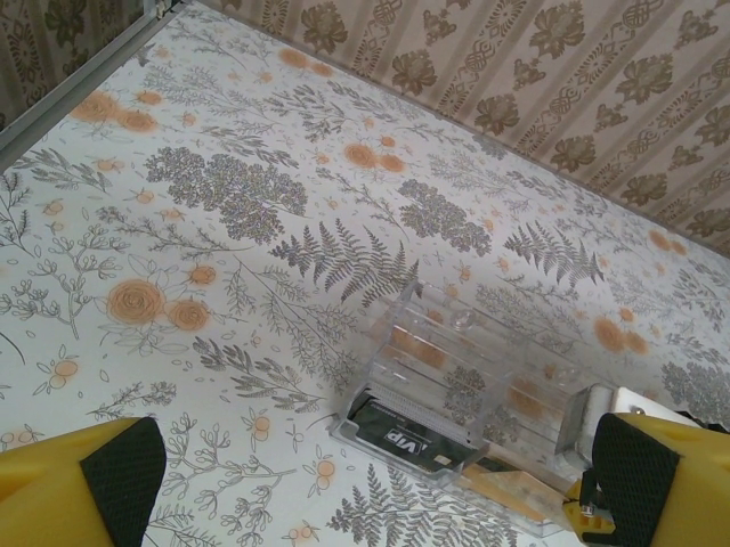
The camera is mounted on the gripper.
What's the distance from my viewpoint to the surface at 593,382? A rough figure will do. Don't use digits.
Four hundred seventy-eight millimetres
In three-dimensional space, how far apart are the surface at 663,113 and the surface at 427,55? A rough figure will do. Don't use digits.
Three hundred forty-four millimetres
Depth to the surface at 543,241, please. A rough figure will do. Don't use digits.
Five hundred seventy-nine millimetres
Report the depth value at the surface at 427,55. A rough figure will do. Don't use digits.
Six hundred twenty-two millimetres
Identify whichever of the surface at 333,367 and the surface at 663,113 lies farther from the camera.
The surface at 663,113
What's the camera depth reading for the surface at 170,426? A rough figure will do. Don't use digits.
Three hundred six millimetres
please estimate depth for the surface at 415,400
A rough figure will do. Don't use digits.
Three hundred eighty-six millimetres
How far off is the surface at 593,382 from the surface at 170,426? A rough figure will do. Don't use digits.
Four hundred eighteen millimetres
